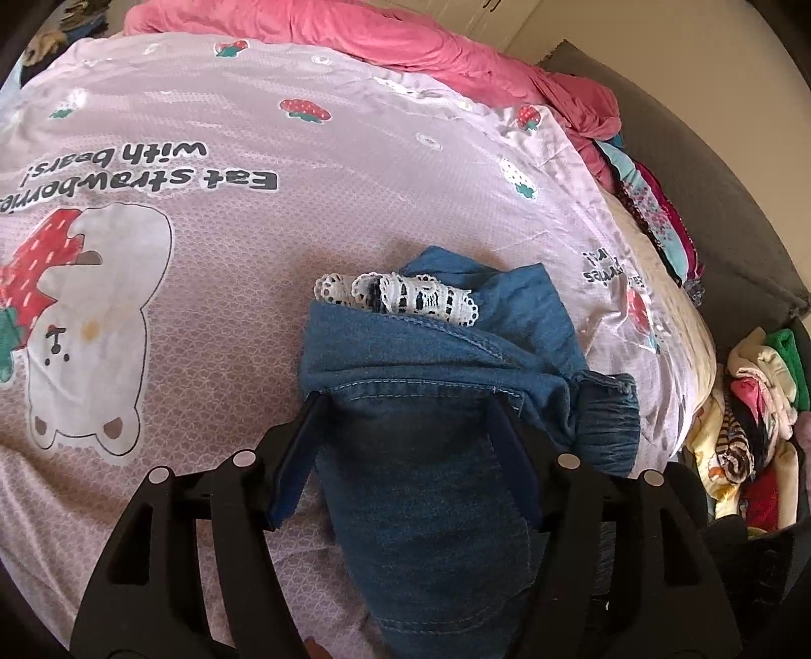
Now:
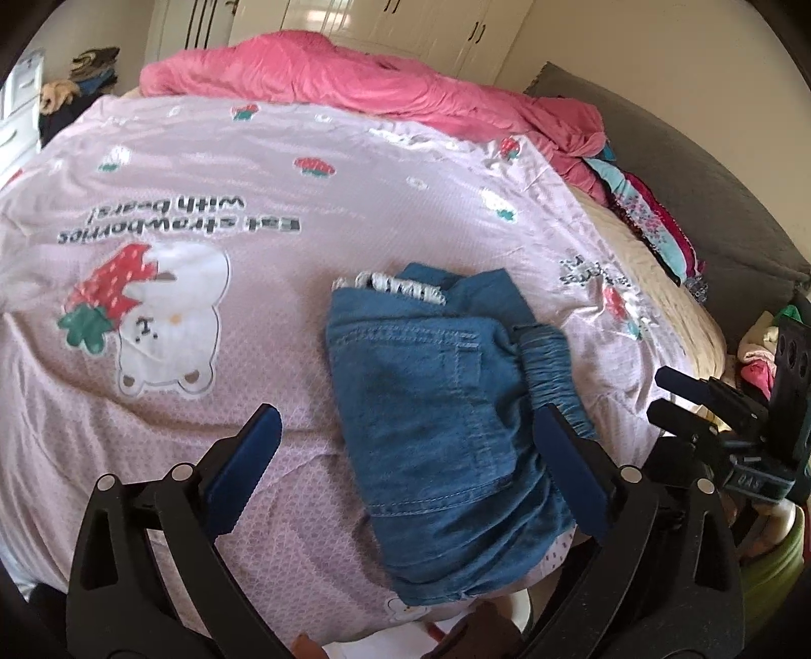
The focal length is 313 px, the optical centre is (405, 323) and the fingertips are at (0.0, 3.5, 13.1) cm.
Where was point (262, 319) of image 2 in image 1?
[210, 330]
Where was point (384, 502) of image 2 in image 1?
[400, 618]
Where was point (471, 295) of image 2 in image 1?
[507, 298]
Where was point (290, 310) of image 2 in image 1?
[253, 315]
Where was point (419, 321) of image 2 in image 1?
[446, 371]
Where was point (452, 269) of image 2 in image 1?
[475, 256]
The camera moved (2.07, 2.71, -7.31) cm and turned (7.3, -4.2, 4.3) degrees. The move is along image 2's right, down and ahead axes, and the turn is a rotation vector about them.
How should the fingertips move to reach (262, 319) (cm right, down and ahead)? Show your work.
In image 1: (210, 330)
Lens distortion: large, but it has little effect on this depth
With the camera's turn undone = (210, 330) rotated by (-7.3, 4.2, -4.3) degrees = (241, 383)
Disparity in y = 383 - 319 = 64 px
Pixels from centre = 383 - 323 = 60 px
Depth = (focal length * move down - pixels from centre * move ahead) / disparity = (313 * 2.71 - 60 * (-7.31)) / 64 = (848.23 - (-438.6)) / 64 = 1286.83 / 64 = 20.1 cm
Right of the camera ≈ -10.0 cm
Down from the camera ≈ -0.3 cm
Offset = (right, down, depth) - fingertips = (-10.0, -0.3, 20.1) - (0.0, 3.5, 13.1) = (-10.0, -3.8, 7.0) cm
Would the fingertips close on that exact spot? no
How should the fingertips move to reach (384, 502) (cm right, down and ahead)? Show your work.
In image 1: (400, 618)
Lens distortion: too large to triangulate
Estimated depth ≈ 12.9 cm
Right of the camera ≈ -1.0 cm
Down from the camera ≈ 8.4 cm
Offset = (right, down, depth) - fingertips = (-1.0, 8.4, 12.9) - (0.0, 3.5, 13.1) = (-1.0, 4.9, -0.2) cm
Would the fingertips close on that exact spot? no
